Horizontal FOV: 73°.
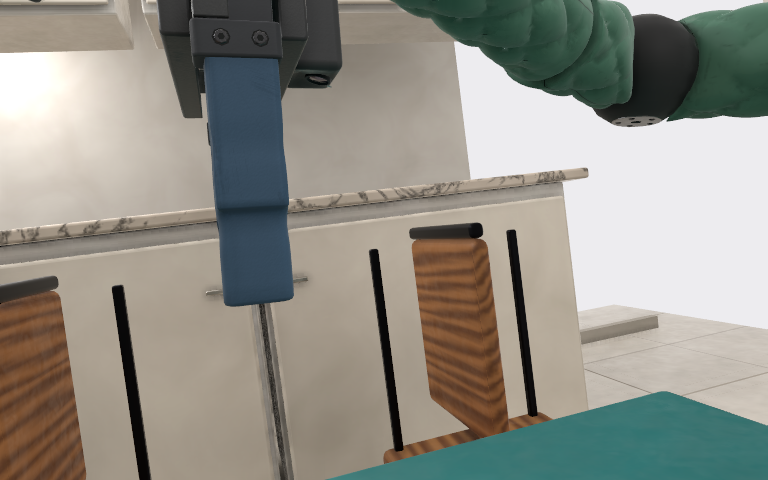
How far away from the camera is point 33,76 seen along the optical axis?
2.741 m

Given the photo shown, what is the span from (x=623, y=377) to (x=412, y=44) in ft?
7.847

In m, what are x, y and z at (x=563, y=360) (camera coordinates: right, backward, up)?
(0.740, -2.129, -0.497)

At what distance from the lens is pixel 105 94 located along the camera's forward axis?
2.837 meters

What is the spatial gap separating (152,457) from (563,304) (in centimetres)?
162.4

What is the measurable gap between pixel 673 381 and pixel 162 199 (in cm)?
297.8

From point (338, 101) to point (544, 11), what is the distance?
2926 mm

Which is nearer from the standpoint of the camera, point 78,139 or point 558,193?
point 558,193

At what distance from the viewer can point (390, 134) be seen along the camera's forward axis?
3294 millimetres

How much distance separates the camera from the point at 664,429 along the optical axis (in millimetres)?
557

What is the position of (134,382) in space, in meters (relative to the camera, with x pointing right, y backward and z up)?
(-0.532, -1.101, -0.304)

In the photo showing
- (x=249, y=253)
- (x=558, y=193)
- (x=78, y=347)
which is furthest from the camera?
(x=558, y=193)

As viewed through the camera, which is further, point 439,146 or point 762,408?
point 439,146

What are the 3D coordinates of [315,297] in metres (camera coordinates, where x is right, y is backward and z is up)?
(-0.244, -1.844, -0.205)

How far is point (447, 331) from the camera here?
1318mm

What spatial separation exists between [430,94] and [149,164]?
1767 millimetres

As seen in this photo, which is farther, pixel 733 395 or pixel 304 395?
pixel 733 395

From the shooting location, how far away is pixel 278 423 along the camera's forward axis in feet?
6.591

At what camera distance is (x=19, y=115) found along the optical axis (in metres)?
2.723

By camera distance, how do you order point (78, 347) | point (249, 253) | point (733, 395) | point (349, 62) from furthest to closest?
point (349, 62), point (733, 395), point (78, 347), point (249, 253)

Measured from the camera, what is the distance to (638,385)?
278.2 centimetres

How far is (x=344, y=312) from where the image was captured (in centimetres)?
187.3

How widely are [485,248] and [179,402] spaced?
1196 millimetres
